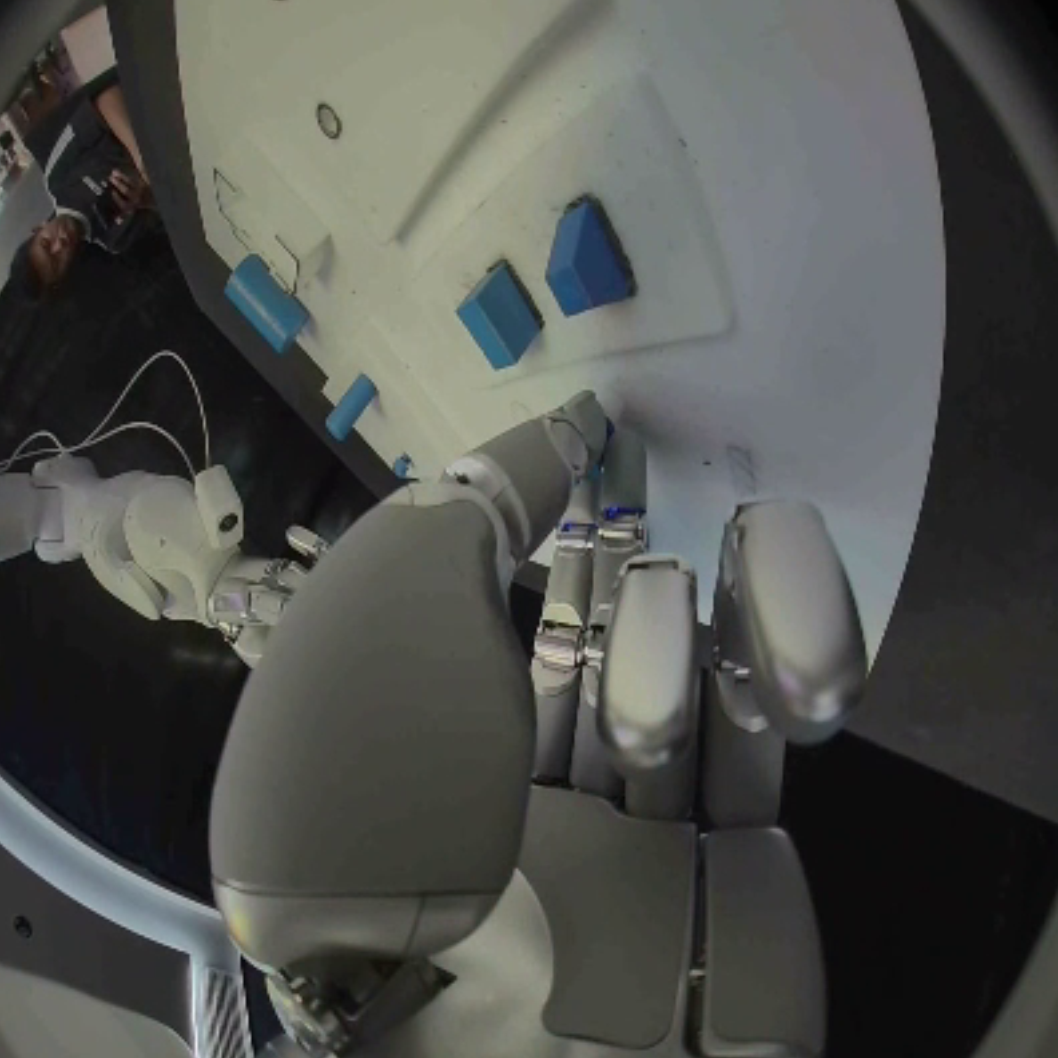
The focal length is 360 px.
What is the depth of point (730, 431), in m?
0.10
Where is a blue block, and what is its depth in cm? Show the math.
Position in the image: (498, 311)
Opposite edges: (478, 284), (523, 350)
Apparent size = √((523 - 478)² + (350 - 284)²) = 80 px
Real size ≈ 2.1 cm
Depth = focal length · real size / apparent size = 360 · 2.1 / 80 = 9.4 cm
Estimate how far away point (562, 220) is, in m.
0.07
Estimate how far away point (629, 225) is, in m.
0.07
